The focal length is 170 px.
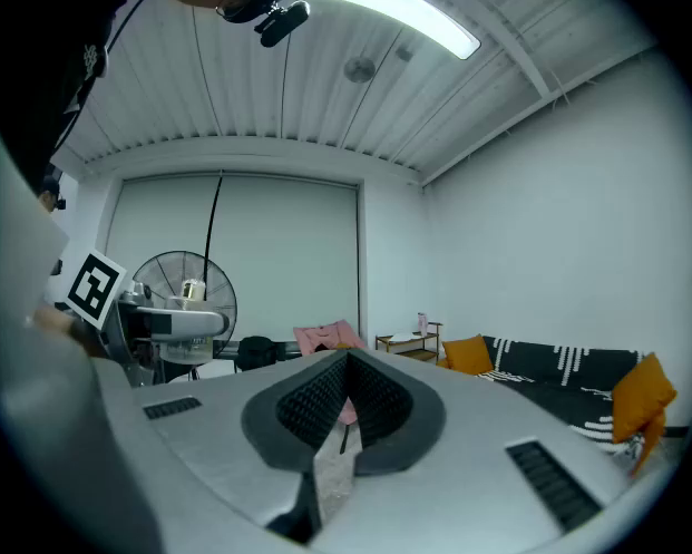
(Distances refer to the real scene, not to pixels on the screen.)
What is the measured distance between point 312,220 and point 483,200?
2.093 m

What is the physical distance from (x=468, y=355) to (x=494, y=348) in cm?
35.8

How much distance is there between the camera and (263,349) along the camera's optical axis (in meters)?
1.571

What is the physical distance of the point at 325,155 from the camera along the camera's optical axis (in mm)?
1847

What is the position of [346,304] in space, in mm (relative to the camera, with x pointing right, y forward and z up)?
(0, 2089, -349)

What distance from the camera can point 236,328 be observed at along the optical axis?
5.661 feet

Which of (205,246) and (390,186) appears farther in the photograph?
(390,186)

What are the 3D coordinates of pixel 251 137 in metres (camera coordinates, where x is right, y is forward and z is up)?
(-1.218, 1.573, 1.745)

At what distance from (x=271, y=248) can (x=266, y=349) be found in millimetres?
1134

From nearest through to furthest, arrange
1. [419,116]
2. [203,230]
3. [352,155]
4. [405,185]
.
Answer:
[419,116] → [203,230] → [352,155] → [405,185]

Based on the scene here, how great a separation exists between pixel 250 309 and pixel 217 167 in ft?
6.162

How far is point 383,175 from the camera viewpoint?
2.124m

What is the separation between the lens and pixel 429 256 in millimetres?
2264

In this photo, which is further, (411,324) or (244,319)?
(411,324)

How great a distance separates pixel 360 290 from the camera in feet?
6.905

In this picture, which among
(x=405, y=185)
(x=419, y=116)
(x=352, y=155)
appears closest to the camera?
(x=419, y=116)

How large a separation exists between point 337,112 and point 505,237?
223.1cm

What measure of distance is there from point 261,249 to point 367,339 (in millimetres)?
1637

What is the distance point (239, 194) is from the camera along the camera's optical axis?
1799 millimetres

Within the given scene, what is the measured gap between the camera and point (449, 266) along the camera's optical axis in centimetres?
202.7

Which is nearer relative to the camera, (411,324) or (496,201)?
(496,201)

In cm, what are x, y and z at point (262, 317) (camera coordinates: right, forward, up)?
(-96.1, 181.5, -47.0)

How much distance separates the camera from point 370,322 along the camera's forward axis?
1.922 metres
